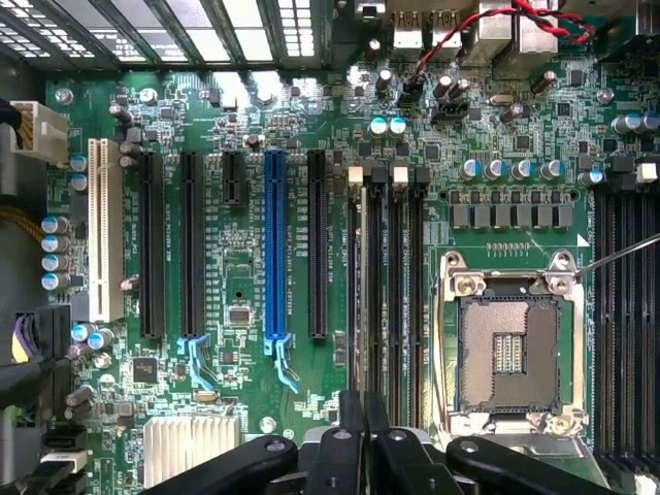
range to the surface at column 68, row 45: 18 centimeters
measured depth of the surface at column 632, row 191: 19 centimeters
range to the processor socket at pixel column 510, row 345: 20 centimeters
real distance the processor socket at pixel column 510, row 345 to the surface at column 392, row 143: 12 centimeters
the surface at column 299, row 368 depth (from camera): 20 centimeters
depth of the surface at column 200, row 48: 19 centimeters
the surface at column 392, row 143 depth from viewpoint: 20 centimeters
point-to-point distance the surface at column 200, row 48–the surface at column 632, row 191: 21 centimeters
